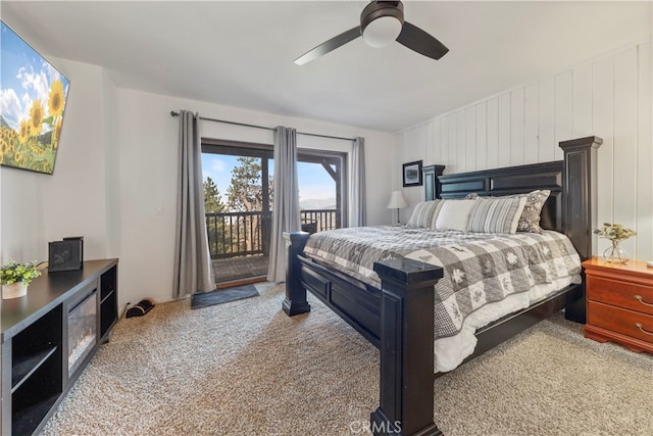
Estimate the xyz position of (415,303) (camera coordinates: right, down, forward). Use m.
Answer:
(0.39, 0.38, 1.12)

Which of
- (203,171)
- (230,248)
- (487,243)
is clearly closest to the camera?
(487,243)

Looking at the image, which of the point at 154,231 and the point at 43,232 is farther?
the point at 154,231

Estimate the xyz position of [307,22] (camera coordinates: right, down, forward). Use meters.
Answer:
(-0.14, -1.43, 1.87)

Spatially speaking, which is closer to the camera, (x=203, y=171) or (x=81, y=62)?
(x=81, y=62)

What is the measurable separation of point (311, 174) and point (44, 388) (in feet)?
12.0

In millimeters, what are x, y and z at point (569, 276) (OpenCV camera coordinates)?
(2124, 508, 2227)

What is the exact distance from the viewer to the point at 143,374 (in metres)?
1.73

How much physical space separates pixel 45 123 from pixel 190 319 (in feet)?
6.61

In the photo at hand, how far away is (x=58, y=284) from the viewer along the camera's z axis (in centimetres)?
159

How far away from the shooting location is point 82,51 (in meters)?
2.18

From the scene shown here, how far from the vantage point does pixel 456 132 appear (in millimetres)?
3664

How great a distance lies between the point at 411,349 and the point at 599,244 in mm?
2598

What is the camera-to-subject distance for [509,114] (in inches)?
120

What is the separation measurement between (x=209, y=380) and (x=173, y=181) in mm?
2402

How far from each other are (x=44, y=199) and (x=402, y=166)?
4.56m

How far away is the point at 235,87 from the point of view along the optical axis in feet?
9.39

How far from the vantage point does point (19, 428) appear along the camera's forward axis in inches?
46.0

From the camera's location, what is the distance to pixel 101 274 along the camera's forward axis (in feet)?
6.35

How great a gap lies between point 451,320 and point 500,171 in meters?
2.53

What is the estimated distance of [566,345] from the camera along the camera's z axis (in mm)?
1992

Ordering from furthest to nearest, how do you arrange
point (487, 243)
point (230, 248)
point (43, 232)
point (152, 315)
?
point (230, 248) > point (152, 315) > point (43, 232) > point (487, 243)
